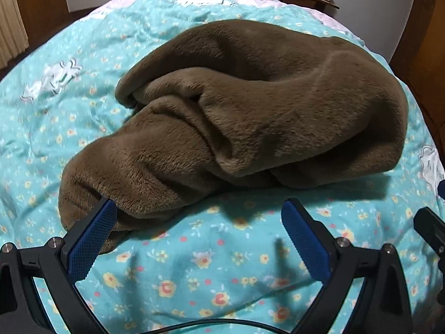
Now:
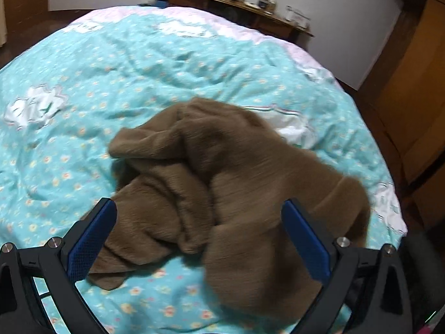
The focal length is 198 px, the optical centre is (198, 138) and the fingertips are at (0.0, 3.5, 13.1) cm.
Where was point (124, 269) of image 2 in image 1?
[119, 226]
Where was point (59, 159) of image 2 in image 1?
[66, 118]
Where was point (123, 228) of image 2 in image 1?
[116, 163]
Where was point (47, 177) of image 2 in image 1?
[52, 135]
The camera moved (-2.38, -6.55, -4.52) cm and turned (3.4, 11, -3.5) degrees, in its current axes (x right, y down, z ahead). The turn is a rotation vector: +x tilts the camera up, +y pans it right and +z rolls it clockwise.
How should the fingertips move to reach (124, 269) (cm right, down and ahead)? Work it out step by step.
In image 1: (119, 226)
Lens distortion: noticeable, but triangulation still works here
Corrected for the turn = (119, 226) rotated by (-3.4, -11, 3.5) degrees = (61, 244)
Parallax in x = 61 - 124 = -63 px
Pixels from centre = 61 - 198 = -137 px
Depth = (focal length * move right - pixels from centre * move ahead) / parallax = (198 * (-2.38) - (-137) * (-4.52)) / (-63) = (-471.24 - 619.24) / (-63) = -1090.48 / (-63) = 17.3 cm
Right of the camera: about -8.2 cm
Down from the camera: about 14.5 cm
From the fingertips = (right, down, depth) - fingertips = (-8.2, 14.5, 17.3) - (0.0, 3.5, 13.1) = (-8.2, 11.0, 4.2) cm
Between the fingers? no
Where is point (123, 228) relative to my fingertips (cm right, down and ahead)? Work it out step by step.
In image 1: (116, 163)
Lens distortion: noticeable, but triangulation still works here
Corrected for the turn = (116, 163) rotated by (-3.4, -11, 3.5) degrees = (64, 172)
Parallax in x = 64 - 123 = -59 px
Pixels from centre = 64 - 198 = -134 px
Depth = (focal length * move right - pixels from centre * move ahead) / parallax = (198 * (-2.38) - (-134) * (-4.52)) / (-59) = (-471.24 - 605.68) / (-59) = -1076.92 / (-59) = 18.3 cm
Right of the camera: about -7.9 cm
Down from the camera: about 9.5 cm
From the fingertips = (right, down, depth) - fingertips = (-7.9, 9.5, 18.3) - (0.0, 3.5, 13.1) = (-7.9, 6.0, 5.2) cm
Between the fingers? no
